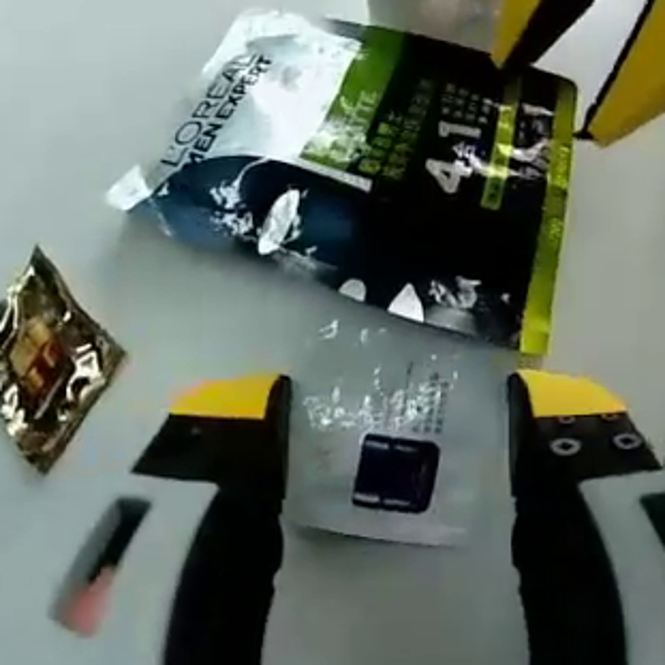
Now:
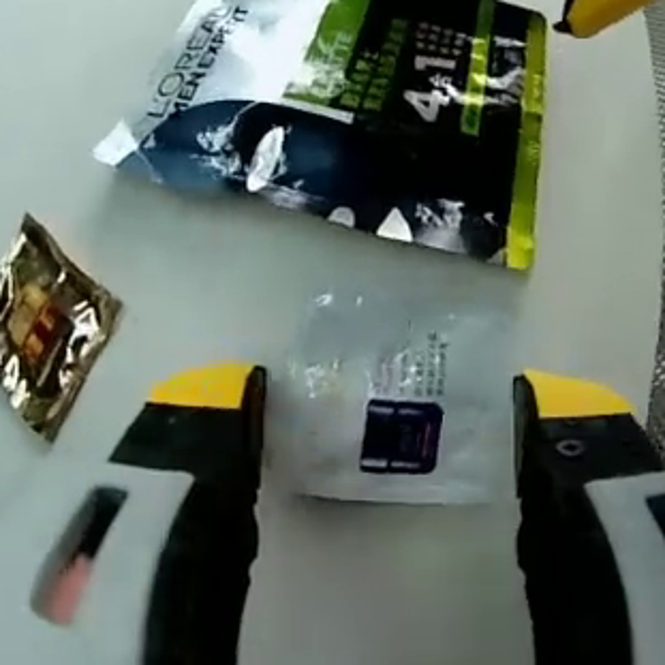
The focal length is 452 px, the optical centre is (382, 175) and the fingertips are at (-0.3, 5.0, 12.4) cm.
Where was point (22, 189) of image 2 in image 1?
[34, 222]
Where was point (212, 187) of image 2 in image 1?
[223, 245]
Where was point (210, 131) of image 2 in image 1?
[224, 186]
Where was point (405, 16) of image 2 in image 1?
[432, 77]
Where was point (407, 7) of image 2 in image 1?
[434, 68]
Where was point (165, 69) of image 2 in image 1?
[183, 116]
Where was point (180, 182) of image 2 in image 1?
[191, 237]
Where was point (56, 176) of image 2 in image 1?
[68, 215]
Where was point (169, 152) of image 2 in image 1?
[182, 204]
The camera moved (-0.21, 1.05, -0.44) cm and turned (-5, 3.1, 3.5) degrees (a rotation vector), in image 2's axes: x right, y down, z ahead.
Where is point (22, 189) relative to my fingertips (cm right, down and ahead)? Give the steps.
In image 1: (34, 222)
Lens distortion: too large to triangulate
Depth ~ 14.9 cm
Right of the camera ~ -15.5 cm
Down from the camera ~ 0.6 cm
From the fingertips = (right, down, depth) - fingertips = (-15.5, 0.6, 14.9) - (-0.3, 5.0, 12.4) = (-15.2, -4.4, 2.5) cm
Between the fingers? no
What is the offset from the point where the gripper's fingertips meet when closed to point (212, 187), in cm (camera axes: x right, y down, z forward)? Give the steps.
In image 1: (223, 245)
Lens distortion: too large to triangulate
Depth ~ 14.5 cm
Right of the camera ~ -5.7 cm
Down from the camera ~ 0.4 cm
From the fingertips = (right, down, depth) - fingertips = (-5.7, 0.4, 14.5) - (-0.3, 5.0, 12.4) = (-5.4, -4.6, 2.1) cm
Between the fingers? no
